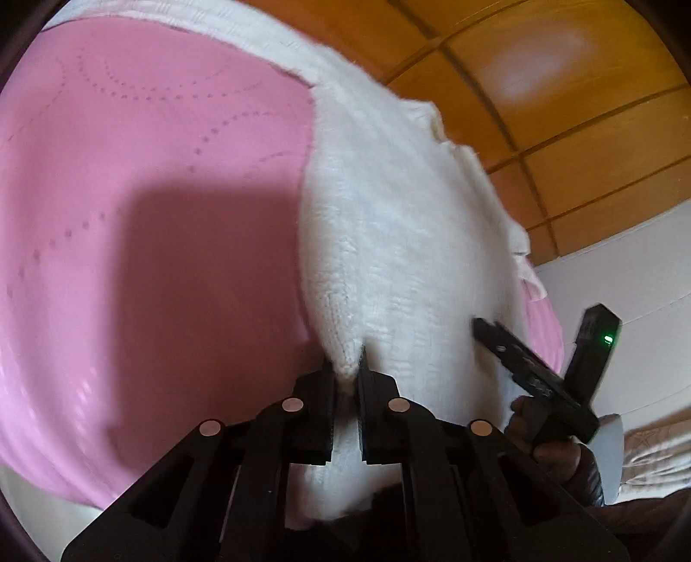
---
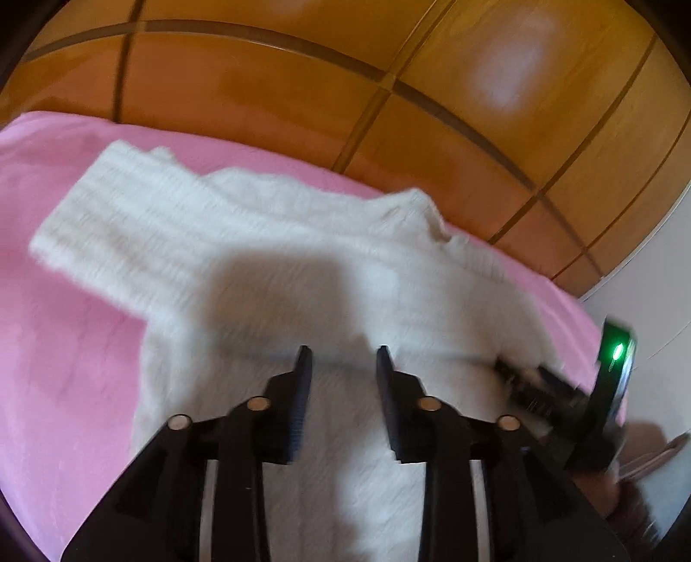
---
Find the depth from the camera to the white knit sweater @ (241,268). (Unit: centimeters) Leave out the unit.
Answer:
17.3
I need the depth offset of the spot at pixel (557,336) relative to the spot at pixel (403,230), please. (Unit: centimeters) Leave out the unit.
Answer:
13.6
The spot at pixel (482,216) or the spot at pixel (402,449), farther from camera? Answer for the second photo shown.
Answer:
spot at pixel (482,216)
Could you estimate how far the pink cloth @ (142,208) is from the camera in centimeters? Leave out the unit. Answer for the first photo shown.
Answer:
8.7
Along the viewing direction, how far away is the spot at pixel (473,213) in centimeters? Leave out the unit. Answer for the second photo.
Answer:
46.3
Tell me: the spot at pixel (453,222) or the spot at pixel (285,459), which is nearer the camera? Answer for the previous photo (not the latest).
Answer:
spot at pixel (285,459)
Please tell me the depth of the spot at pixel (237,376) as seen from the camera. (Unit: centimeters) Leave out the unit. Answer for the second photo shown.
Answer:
13.4
